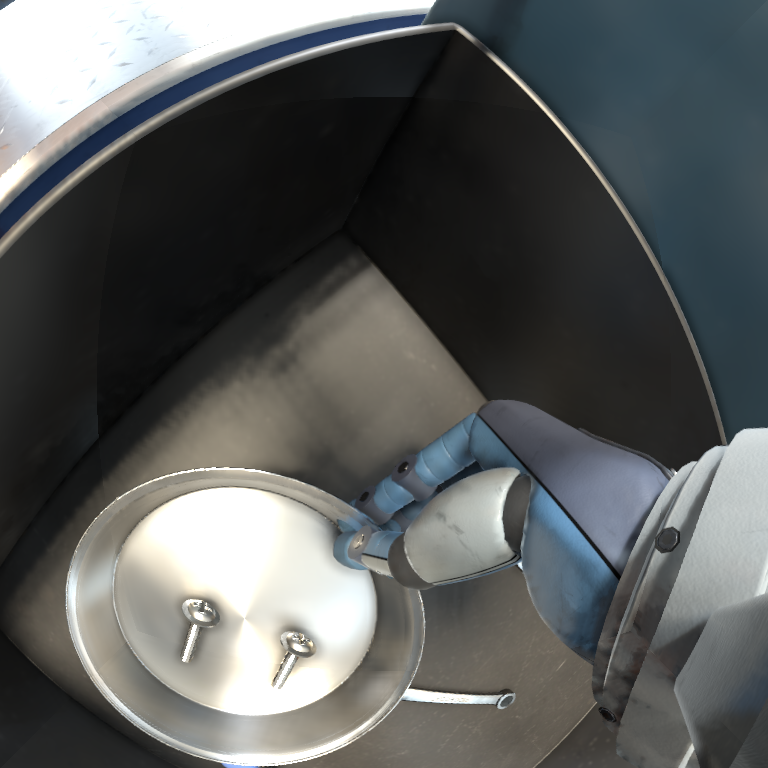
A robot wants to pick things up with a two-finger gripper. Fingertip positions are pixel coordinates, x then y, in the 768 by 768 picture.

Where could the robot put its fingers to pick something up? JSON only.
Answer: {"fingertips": [[230, 638], [358, 628]]}

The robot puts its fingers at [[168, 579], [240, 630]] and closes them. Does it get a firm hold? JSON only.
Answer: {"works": true}

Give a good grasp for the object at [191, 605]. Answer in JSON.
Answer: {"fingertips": [[198, 630], [212, 578]]}

